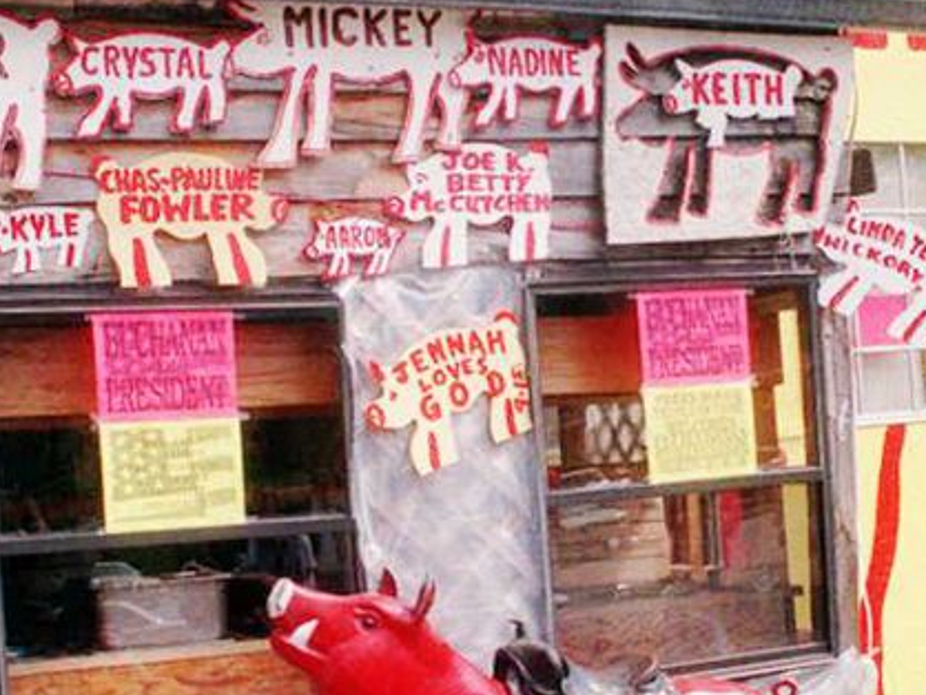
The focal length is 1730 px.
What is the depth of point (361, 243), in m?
4.457
